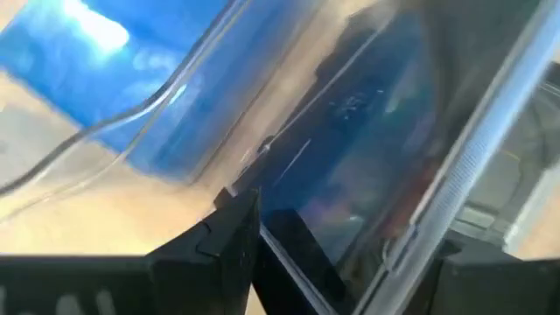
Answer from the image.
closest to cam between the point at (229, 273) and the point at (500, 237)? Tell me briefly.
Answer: the point at (229, 273)
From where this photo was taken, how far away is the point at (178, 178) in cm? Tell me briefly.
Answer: About 17.8cm from the camera.
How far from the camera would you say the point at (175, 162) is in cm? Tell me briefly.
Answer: Looks like 16.5cm.
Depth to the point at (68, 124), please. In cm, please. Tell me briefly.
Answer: Looks like 20.4cm.
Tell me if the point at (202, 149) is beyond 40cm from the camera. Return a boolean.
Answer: false
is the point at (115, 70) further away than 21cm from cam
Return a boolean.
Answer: false
